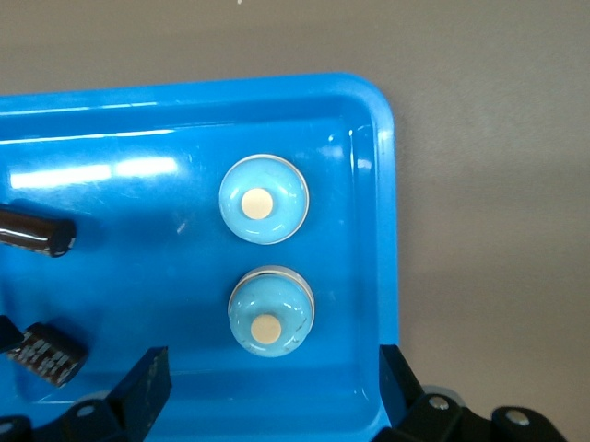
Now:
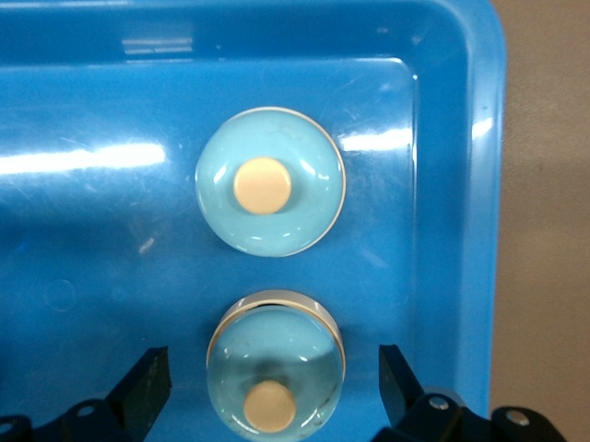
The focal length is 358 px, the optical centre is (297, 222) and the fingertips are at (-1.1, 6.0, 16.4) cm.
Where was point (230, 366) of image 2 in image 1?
[242, 308]
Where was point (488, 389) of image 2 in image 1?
[397, 322]
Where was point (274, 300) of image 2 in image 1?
[268, 271]
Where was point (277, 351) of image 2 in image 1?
[270, 299]
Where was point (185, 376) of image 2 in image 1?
[215, 322]
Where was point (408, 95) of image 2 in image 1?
[346, 142]
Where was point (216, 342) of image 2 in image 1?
[234, 296]
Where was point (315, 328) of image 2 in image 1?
[294, 286]
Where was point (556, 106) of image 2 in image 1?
[440, 144]
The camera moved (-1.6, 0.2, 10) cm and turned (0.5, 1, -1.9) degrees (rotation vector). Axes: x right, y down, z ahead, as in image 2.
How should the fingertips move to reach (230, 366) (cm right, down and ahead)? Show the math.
In image 1: (242, 308)
Lens distortion: small
Corrected for the turn = (242, 308) rotated by (-0.5, -1, 1.9) degrees = (233, 310)
Shift in y = 310 - 366 = -56 px
Pixels from centre = 310 - 222 = 88 px
Depth = (focal length × move down - pixels from centre × move ahead) / shift = (358 × 0.2 - 88 × 10) / (-56) = (71.6 - 880) / (-56) = -808.4 / (-56) = 14.4 cm
Right of the camera = (x - centre x) × depth / focal length = (230 - 297) × 14.4 / 358 = -2.7 cm
Down from the camera = (y - centre y) × depth / focal length = (366 - 222) × 14.4 / 358 = 5.8 cm
Offset = (right, down, depth) - fingertips = (-2.7, 5.8, 14.4) - (-1.1, 6.0, 16.4) = (-1.6, -0.2, -2.0) cm
Between the fingers? yes
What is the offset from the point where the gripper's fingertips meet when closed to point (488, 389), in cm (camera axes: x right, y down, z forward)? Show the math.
In image 1: (397, 322)
Lens distortion: small
Corrected for the turn = (397, 322) rotated by (-0.5, -1, 1.9) degrees = (387, 328)
Shift in x = 387 - 488 = -101 px
Pixels from centre = 387 - 297 = 90 px
Depth = (focal length × move right - pixels from centre × move ahead) / shift = (358 × (-1.6) - 90 × 10) / (-101) = (-572.8 - 900) / (-101) = -1472.8 / (-101) = 14.6 cm
Right of the camera = (x - centre x) × depth / focal length = (488 - 297) × 14.6 / 358 = 7.8 cm
Down from the camera = (y - centre y) × depth / focal length = (389 - 222) × 14.6 / 358 = 6.8 cm
Offset = (right, down, depth) - fingertips = (7.8, 6.8, 14.6) - (-1.1, 6.0, 16.4) = (8.9, 0.8, -1.8) cm
Between the fingers? no
